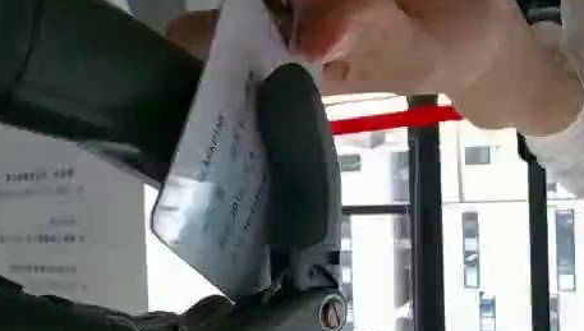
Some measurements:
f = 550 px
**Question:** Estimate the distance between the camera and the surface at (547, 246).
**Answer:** roughly 3.20 metres

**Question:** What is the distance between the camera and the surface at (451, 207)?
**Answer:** roughly 3.47 metres

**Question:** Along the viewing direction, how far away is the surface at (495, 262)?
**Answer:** roughly 3.33 metres

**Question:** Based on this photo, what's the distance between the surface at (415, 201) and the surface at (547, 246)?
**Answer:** roughly 0.80 metres

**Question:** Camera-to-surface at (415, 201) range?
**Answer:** roughly 3.44 metres

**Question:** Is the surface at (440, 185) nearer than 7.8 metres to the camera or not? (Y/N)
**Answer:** Y

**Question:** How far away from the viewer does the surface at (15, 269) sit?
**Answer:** roughly 3.28 metres

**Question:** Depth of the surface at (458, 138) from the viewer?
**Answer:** roughly 3.51 metres

